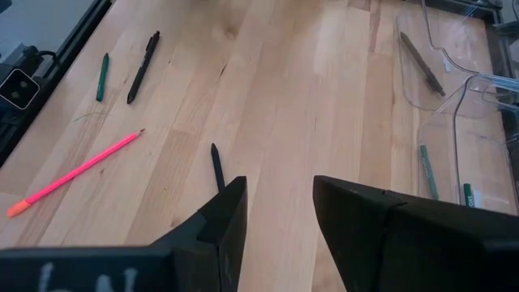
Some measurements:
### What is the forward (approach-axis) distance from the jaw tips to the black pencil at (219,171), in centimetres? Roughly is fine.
23 centimetres

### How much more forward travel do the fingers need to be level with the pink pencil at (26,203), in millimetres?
180 millimetres

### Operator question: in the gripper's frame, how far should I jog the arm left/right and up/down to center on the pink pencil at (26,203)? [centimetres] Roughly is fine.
left by 30 centimetres and down by 12 centimetres

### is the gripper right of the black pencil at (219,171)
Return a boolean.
true

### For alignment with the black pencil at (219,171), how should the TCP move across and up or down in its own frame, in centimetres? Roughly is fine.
left by 7 centimetres and down by 10 centimetres

